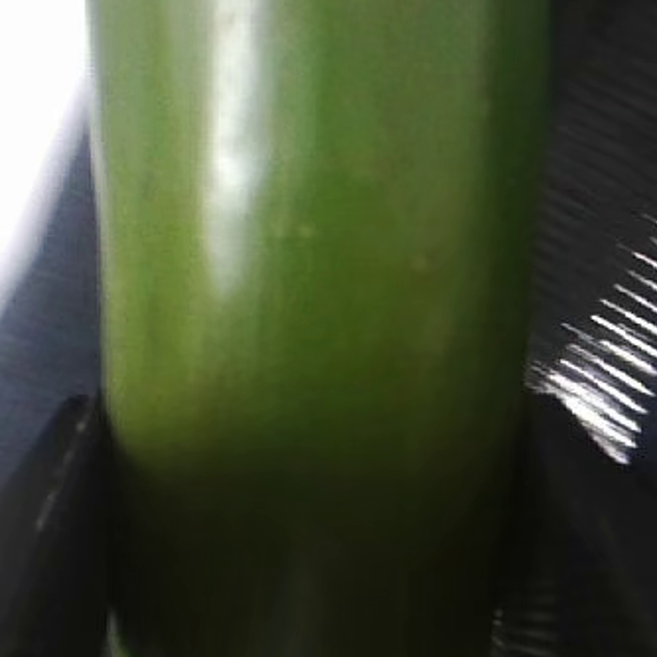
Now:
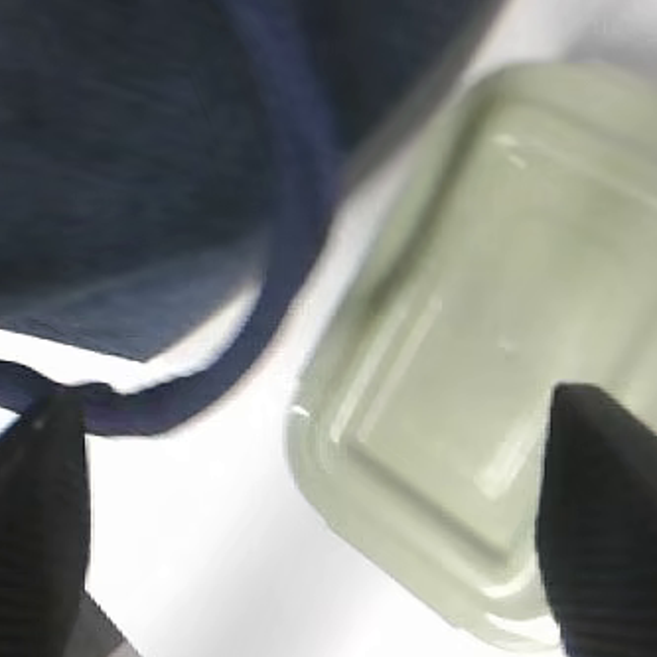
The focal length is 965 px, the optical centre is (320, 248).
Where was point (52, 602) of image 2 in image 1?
on the gripper
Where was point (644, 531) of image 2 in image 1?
on the gripper
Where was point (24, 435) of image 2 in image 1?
on the gripper
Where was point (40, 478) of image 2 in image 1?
on the gripper
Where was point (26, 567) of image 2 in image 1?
on the gripper
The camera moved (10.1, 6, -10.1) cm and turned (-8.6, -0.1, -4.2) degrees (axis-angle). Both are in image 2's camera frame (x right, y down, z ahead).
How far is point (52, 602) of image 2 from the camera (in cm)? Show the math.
Match in image 1: it moves with the camera, so can't triangulate
Depth by eye ≈ 10.5 cm
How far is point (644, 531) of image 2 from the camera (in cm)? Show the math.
Match in image 1: it moves with the camera, so can't triangulate
Depth by eye ≈ 8.8 cm
